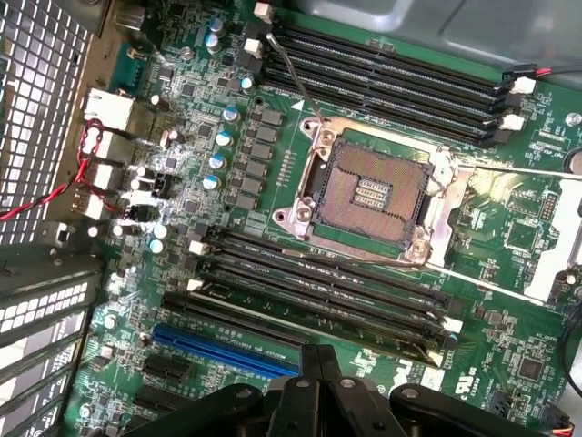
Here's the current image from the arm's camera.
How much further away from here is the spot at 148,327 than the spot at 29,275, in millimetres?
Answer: about 51 millimetres
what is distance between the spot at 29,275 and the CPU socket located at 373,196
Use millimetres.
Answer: about 184 millimetres
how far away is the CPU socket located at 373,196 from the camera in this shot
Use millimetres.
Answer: about 212 millimetres
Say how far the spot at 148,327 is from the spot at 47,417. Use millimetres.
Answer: about 77 millimetres
